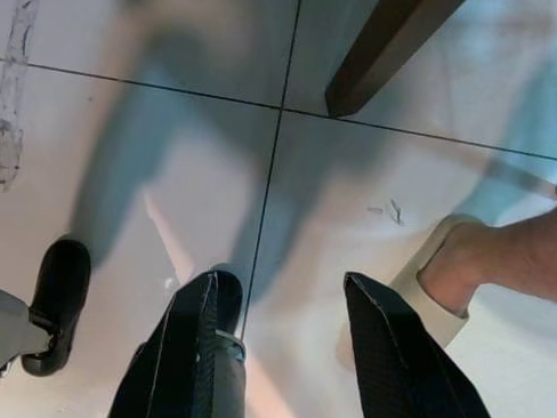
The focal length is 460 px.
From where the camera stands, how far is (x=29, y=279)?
0.609 m

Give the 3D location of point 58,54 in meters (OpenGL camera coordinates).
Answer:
(-0.301, 0.212, -0.623)

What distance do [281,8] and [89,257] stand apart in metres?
0.435

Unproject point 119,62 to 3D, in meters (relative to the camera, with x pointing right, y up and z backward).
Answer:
(-0.219, 0.201, -0.630)

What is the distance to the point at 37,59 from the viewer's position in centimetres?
62.0

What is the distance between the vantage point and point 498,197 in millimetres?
674

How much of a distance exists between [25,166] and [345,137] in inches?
17.35

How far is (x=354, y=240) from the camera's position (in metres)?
0.658

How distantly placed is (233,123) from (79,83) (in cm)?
21.7

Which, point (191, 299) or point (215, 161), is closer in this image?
point (191, 299)

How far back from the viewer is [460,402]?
0.073 metres

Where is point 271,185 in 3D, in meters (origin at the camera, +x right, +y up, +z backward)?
(-0.011, 0.032, -0.649)

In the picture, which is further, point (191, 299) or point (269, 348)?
point (269, 348)

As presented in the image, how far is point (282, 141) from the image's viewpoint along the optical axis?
25.71 inches

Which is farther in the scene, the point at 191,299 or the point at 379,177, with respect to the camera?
the point at 379,177

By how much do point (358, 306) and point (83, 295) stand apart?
1.945 ft

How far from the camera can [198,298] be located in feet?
0.311

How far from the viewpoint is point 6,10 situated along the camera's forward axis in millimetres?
617

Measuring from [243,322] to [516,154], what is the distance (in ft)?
1.465

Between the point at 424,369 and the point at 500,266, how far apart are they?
0.488 metres

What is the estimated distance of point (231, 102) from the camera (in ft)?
2.121
